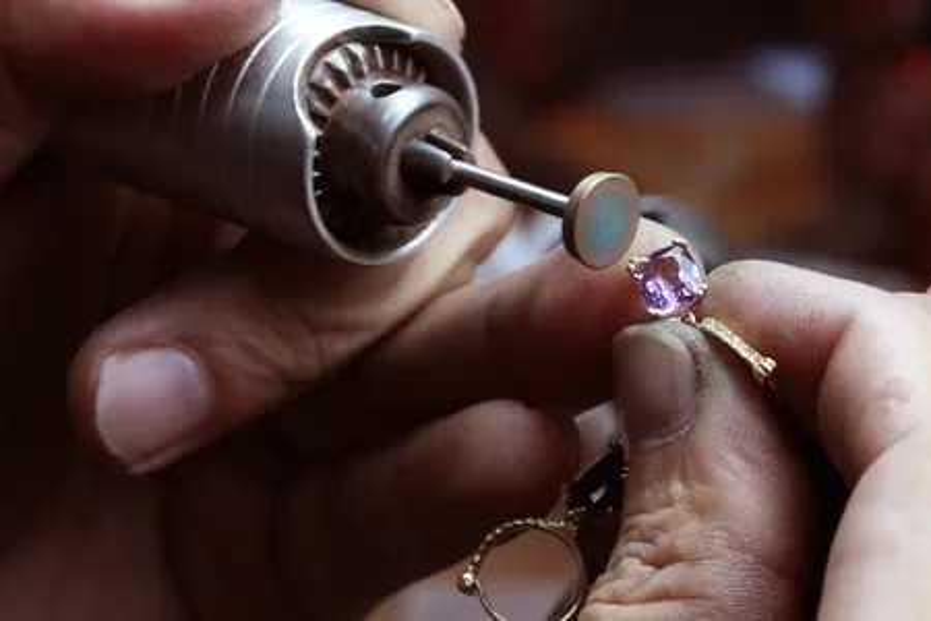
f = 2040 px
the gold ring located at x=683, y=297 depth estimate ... 22.1 cm
